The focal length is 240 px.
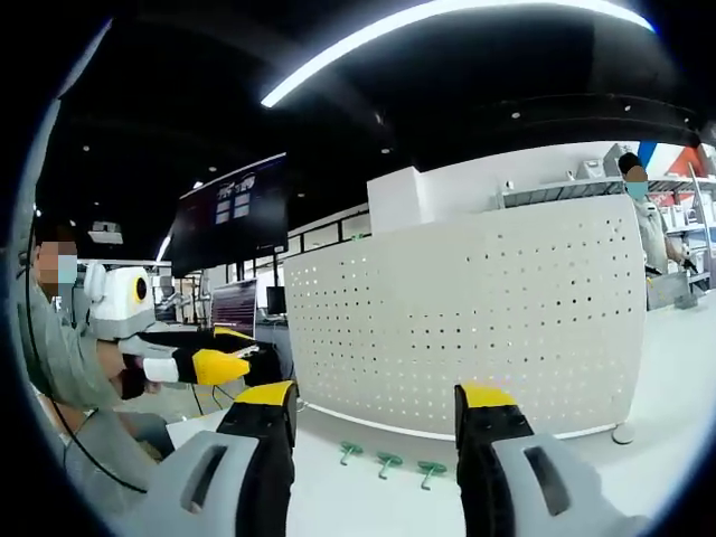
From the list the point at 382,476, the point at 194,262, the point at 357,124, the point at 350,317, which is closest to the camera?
the point at 382,476

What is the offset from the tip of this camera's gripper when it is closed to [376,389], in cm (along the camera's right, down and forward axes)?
(0.1, 15.9, 27.9)

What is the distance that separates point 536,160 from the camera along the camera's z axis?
2.051m

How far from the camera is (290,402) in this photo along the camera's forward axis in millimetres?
90

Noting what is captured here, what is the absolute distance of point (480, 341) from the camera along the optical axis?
12.21 inches

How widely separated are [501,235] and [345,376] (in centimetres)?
38.3

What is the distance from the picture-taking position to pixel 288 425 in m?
0.080

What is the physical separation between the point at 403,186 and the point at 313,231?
240.3cm

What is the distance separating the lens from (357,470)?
0.886ft

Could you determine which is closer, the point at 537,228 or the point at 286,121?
the point at 537,228

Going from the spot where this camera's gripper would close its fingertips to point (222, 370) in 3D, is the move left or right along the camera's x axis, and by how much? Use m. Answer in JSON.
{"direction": "left", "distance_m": 0.134}

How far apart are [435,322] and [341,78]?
228.2cm

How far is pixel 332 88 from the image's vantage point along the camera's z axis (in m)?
1.700

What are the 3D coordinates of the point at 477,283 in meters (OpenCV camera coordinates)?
(0.153, 0.012, 0.315)

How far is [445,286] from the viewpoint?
0.341m

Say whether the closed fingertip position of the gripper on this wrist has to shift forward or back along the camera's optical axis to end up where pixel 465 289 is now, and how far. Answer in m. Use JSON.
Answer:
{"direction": "forward", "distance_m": 0.196}

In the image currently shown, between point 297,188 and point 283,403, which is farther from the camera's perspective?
point 297,188

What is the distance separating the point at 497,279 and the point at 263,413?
0.318 metres

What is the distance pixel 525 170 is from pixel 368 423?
2.951 m

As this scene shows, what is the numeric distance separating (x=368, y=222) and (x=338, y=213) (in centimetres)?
70.3

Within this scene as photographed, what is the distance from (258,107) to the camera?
1696 millimetres

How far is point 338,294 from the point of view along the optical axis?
45.3cm

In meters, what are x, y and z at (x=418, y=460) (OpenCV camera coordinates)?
(0.076, 0.288, 0.281)

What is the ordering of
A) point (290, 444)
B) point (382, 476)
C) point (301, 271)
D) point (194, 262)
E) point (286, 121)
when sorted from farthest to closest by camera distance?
point (286, 121)
point (194, 262)
point (301, 271)
point (382, 476)
point (290, 444)

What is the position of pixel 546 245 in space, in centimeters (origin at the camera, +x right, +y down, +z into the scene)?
(24.2, -4.1, 25.8)

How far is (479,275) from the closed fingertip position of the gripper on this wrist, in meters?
0.241

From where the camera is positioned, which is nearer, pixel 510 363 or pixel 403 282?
pixel 510 363
